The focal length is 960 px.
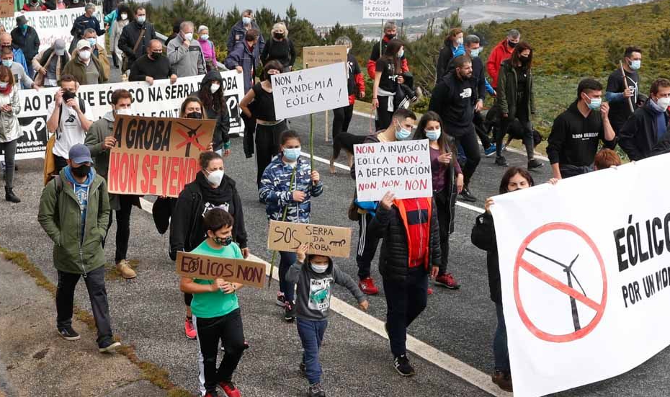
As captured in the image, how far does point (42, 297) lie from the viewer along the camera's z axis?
10.8 meters

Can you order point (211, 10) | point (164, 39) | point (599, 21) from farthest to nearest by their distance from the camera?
1. point (599, 21)
2. point (211, 10)
3. point (164, 39)

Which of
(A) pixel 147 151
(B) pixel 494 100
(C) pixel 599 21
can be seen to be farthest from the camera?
(C) pixel 599 21

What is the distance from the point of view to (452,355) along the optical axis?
9410mm

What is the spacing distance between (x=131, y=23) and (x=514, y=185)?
13048 mm

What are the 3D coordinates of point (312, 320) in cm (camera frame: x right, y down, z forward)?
(-20, 105, 836)

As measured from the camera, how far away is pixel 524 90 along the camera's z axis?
51.7 ft

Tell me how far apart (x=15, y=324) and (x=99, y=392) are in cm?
207

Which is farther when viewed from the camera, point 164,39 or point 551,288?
point 164,39

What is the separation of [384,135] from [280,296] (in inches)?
83.6

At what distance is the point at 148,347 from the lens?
9527mm

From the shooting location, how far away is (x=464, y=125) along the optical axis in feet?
44.4

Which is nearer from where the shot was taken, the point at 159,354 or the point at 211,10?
the point at 159,354

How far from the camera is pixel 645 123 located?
38.8 feet

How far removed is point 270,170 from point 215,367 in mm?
2337

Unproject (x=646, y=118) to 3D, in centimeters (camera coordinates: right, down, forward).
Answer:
(376, -98, 1181)

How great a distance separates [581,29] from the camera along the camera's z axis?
2792 inches

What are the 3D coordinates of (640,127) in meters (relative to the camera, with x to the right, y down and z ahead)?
(3.71, -0.87, 11.88)

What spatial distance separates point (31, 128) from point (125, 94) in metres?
5.24

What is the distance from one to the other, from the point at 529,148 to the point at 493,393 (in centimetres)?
803

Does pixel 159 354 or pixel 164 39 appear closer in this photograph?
pixel 159 354

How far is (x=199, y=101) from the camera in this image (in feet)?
39.1

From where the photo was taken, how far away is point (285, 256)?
988 cm
